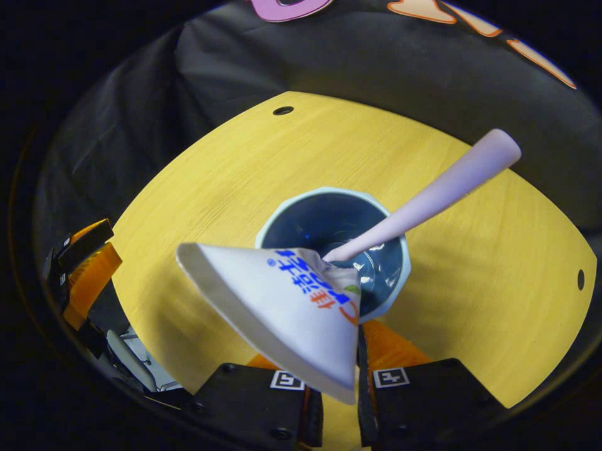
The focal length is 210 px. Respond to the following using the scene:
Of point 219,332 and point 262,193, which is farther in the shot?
point 262,193

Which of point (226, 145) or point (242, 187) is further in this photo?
point (226, 145)

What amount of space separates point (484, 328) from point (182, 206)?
24.73 inches

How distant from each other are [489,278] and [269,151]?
1.667 feet

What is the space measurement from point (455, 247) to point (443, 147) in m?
0.255

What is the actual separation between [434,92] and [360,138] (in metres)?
0.203

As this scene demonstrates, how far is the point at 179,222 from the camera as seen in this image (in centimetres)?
37.9

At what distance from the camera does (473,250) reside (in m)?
0.239

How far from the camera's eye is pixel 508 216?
24.2 centimetres

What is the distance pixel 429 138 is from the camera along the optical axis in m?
0.340

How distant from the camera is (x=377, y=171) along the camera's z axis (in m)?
0.341

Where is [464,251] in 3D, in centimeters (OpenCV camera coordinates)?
(26.3, 4.7, 24.4)

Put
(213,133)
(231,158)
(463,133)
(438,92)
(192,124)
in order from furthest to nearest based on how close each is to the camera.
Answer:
(192,124)
(213,133)
(231,158)
(463,133)
(438,92)

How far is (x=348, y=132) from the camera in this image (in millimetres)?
394

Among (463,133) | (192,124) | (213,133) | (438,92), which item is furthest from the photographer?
(192,124)

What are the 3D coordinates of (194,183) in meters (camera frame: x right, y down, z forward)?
(-0.254, -0.111, 0.413)

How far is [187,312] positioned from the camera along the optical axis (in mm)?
298

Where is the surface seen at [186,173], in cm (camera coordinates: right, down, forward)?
(-29.4, -14.7, 43.0)

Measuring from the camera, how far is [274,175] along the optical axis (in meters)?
0.379

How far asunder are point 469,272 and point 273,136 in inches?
20.08

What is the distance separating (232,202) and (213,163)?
0.159 m

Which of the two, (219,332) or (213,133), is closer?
(219,332)

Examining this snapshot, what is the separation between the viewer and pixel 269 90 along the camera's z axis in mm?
460
